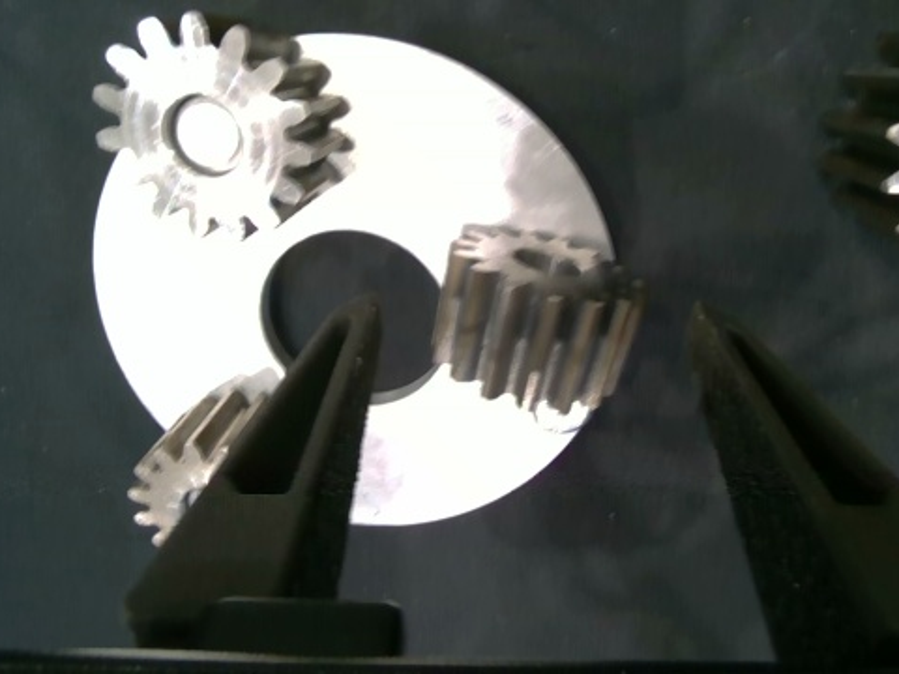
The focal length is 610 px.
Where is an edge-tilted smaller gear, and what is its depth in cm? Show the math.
Pixel: (529, 337)
Endpoints: (436, 310), (638, 329)
Apparent size = sqrt((638 - 436)^2 + (329 - 310)^2) = 203 px
True size ≈ 4.0 cm
Depth = focal length * true size / apparent size = 610 * 4.0 / 203 = 12.0 cm
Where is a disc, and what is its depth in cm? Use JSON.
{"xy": [444, 169], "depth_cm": 14.0}
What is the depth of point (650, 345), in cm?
16.8
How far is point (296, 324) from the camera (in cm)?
16.7
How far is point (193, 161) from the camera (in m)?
0.115
